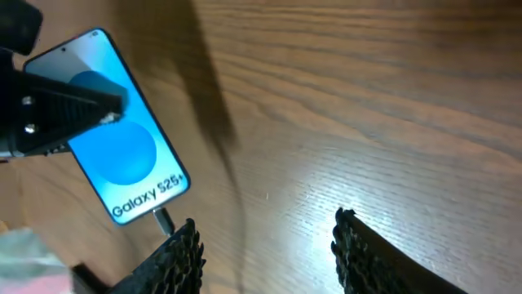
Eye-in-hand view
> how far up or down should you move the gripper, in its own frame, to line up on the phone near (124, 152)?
down 0.027 metres
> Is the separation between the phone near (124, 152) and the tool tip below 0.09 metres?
no
